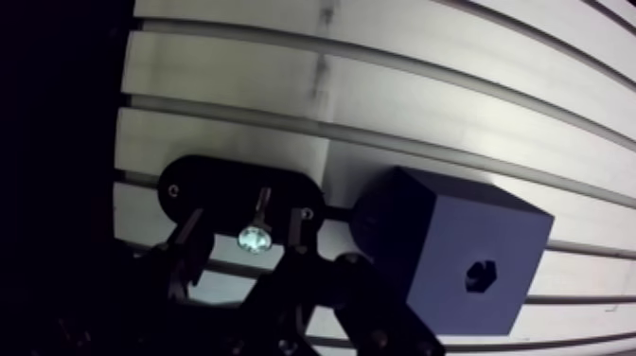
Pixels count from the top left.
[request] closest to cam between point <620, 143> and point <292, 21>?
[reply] point <292, 21>
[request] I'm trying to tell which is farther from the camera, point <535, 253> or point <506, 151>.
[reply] point <506, 151>
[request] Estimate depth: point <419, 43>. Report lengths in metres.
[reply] 0.203m
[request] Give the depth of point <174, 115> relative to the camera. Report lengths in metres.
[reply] 0.209m
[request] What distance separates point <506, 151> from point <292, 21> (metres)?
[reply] 0.164m
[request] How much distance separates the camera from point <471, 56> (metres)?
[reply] 0.206m
